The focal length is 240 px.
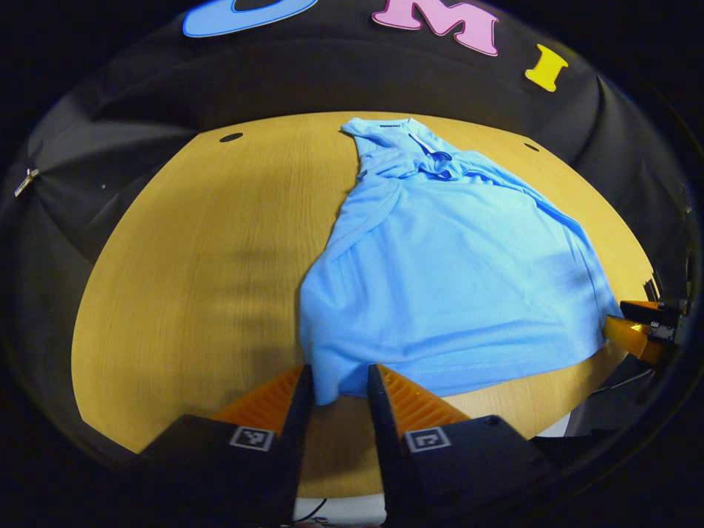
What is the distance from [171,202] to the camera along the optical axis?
0.845 feet

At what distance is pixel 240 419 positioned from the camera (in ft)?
0.234

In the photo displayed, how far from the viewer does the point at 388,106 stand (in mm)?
498

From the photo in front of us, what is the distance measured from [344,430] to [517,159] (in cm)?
62.8

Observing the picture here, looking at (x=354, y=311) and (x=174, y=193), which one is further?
(x=174, y=193)

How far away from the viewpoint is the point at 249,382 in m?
0.133

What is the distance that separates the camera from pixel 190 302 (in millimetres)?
168

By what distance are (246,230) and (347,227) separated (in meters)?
0.104

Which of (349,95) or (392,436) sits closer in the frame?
(392,436)

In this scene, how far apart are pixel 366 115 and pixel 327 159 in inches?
12.47

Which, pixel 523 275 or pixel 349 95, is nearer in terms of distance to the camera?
pixel 523 275

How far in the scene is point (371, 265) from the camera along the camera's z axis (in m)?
0.193

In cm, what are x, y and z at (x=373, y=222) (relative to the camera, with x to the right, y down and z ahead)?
(2.1, -4.5, 22.1)

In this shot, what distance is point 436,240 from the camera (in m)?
0.213

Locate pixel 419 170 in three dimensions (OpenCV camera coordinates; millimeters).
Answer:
(92, -142, 286)

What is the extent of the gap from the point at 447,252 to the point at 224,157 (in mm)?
402

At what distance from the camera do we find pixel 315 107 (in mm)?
476

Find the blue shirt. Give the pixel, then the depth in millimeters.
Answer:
(454, 279), 186 millimeters
